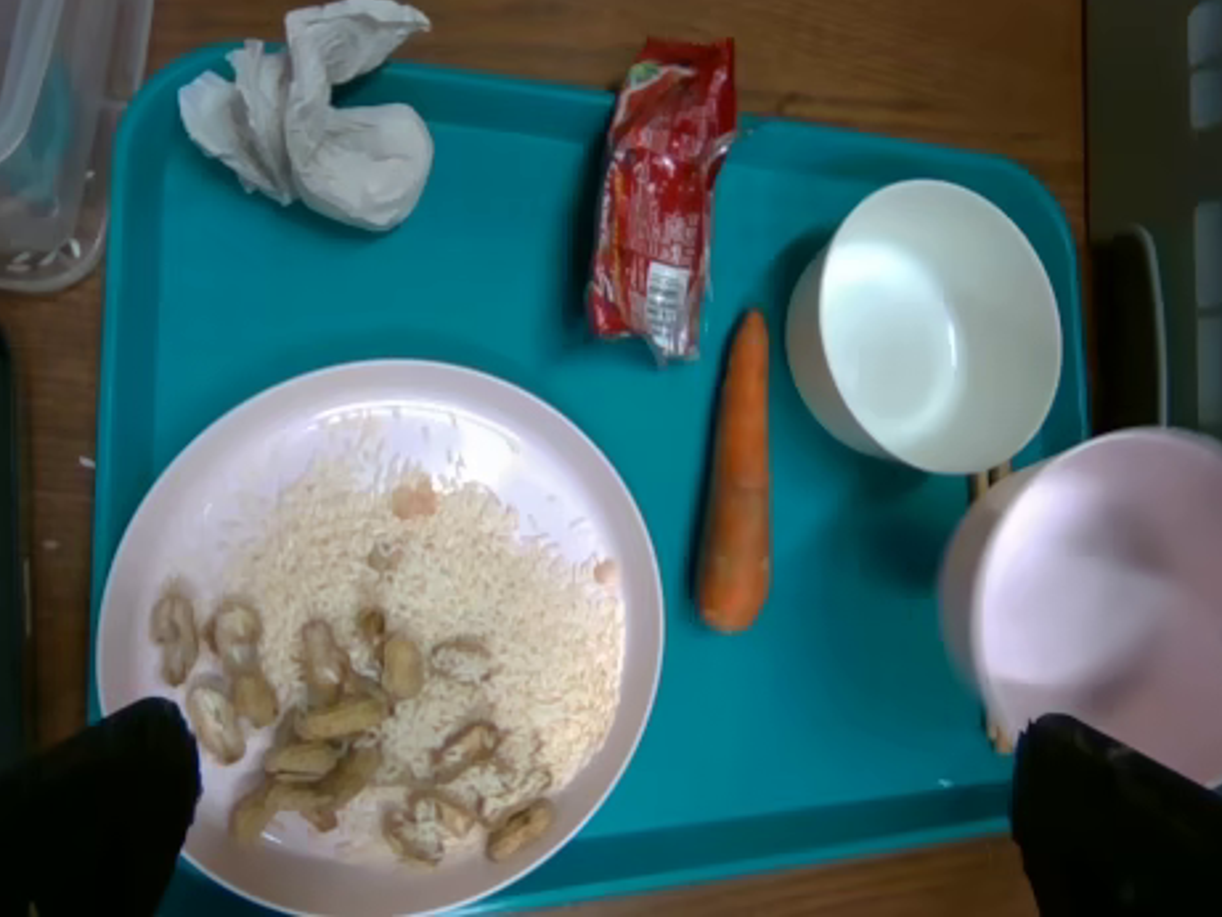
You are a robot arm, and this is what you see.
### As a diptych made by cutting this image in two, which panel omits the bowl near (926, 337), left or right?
left

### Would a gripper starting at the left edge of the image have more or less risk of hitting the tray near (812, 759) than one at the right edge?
less

